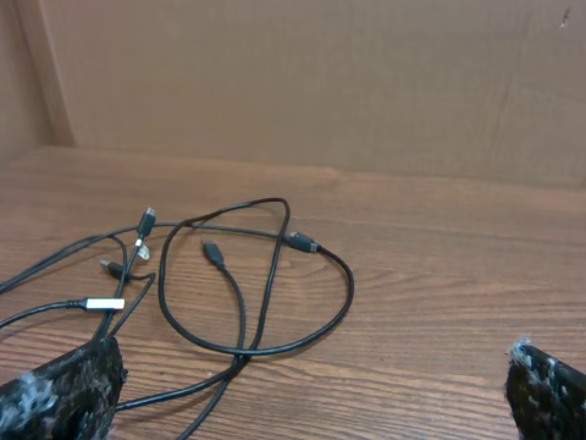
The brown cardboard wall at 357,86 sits 0.554 metres from the camera.
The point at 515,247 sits 0.428 metres from the camera.
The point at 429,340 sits 0.314 metres from the camera.
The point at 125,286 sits 0.375 metres from the camera.
